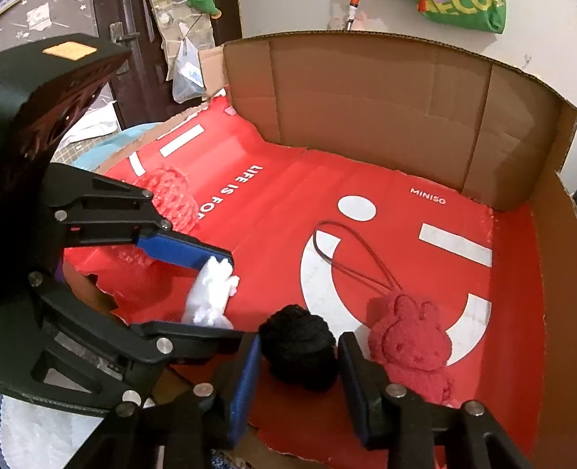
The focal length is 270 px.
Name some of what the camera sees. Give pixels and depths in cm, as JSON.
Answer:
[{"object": "red bunny plush", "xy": [411, 344], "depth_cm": 10.0}, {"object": "black yarn ball", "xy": [299, 353], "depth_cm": 10.0}]

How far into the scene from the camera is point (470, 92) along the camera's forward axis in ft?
0.535

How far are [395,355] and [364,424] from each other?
4.6 centimetres

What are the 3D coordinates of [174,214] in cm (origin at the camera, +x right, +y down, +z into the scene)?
(-8.2, -1.6, 18.3)

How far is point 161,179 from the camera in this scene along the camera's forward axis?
17.6 centimetres

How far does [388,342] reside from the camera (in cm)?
10.6

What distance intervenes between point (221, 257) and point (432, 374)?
127 mm

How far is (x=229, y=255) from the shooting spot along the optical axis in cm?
15.8

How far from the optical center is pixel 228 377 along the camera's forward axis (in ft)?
0.259

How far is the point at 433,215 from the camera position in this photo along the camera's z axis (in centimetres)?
20.7

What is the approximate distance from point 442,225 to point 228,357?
0.621 feet

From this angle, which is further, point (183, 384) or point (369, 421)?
point (183, 384)

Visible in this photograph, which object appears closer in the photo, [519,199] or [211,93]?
[519,199]

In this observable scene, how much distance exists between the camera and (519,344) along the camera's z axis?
0.104 meters

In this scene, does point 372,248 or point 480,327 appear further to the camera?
point 372,248

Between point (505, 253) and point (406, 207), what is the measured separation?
96mm

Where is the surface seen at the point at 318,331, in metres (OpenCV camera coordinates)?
(0.013, 0.041, 0.107)

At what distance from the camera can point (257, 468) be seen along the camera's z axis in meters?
0.064
